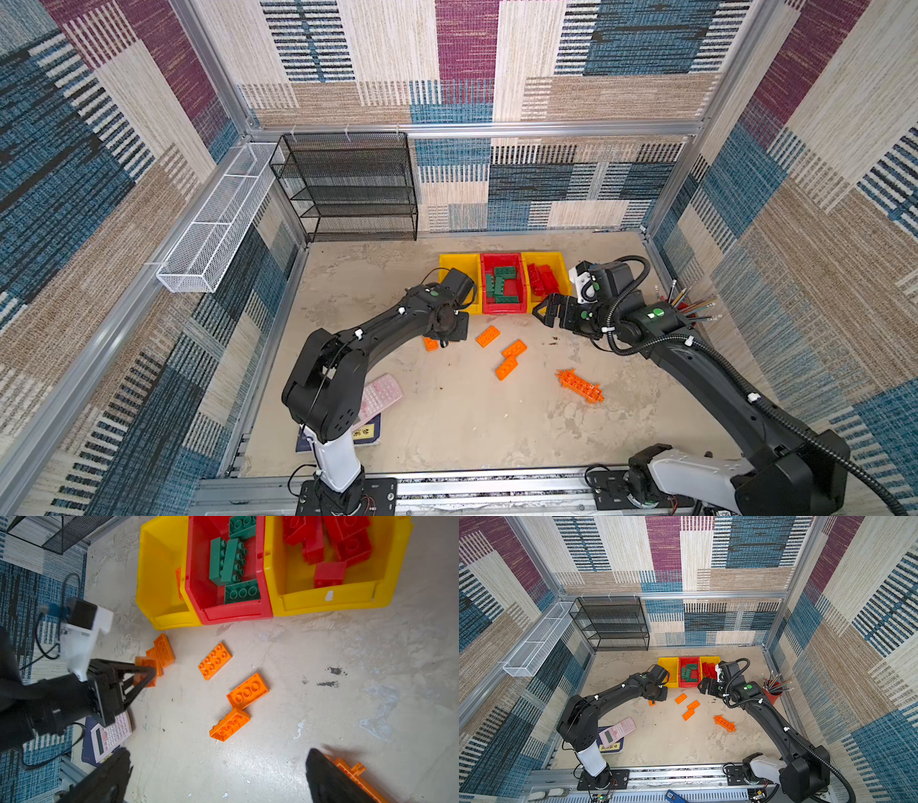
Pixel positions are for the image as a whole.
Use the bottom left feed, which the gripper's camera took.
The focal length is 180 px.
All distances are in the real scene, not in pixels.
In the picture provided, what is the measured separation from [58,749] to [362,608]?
91.7 cm

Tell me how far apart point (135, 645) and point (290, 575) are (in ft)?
1.241

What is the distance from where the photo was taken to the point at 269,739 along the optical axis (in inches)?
10.81

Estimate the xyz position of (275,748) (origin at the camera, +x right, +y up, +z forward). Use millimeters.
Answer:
(66, -121, 270)

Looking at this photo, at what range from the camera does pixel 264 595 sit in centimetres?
23.3

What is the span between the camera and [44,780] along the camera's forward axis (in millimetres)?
568

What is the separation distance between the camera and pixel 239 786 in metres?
0.292

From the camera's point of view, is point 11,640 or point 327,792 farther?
point 11,640

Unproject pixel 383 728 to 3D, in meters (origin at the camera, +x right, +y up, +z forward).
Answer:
(0.174, -0.073, 0.217)

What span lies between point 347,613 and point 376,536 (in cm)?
7.9

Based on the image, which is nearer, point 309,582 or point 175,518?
point 309,582

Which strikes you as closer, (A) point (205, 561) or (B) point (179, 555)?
(A) point (205, 561)

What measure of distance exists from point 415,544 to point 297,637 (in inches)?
5.99

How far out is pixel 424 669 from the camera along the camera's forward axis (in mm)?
205

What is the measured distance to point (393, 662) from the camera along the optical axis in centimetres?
21.7

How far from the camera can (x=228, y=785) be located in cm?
30.1

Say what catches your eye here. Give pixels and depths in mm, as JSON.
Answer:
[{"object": "red bin", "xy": [237, 616], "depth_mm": 275}]

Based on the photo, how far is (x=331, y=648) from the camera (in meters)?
0.245
